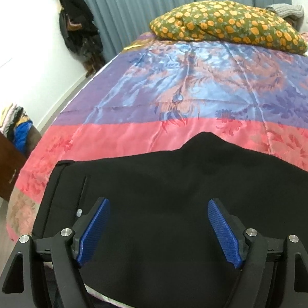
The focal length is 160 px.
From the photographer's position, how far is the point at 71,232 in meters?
0.068

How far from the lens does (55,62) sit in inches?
64.39

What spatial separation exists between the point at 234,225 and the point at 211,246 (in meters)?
0.111

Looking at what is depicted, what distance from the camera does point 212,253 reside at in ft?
0.499

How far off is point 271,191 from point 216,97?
265mm

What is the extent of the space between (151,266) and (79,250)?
13.9 cm

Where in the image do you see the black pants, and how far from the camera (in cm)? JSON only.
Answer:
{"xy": [185, 206], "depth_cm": 19.6}

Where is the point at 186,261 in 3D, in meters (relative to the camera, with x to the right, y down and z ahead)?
(0.037, 0.126, 0.155)

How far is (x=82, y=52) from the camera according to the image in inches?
73.20

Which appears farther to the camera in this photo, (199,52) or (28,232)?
(199,52)

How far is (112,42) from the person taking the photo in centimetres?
209.1

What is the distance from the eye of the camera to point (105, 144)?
1.135 ft

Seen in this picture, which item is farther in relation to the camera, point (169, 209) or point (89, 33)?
point (89, 33)

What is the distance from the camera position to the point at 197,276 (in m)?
0.140

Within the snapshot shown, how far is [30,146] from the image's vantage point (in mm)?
1144

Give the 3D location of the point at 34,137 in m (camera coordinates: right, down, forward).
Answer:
(-1.113, -0.157, 1.180)

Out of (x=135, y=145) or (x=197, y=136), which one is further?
(x=135, y=145)

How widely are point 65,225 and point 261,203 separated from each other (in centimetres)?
28.5

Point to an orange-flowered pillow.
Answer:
(227,26)
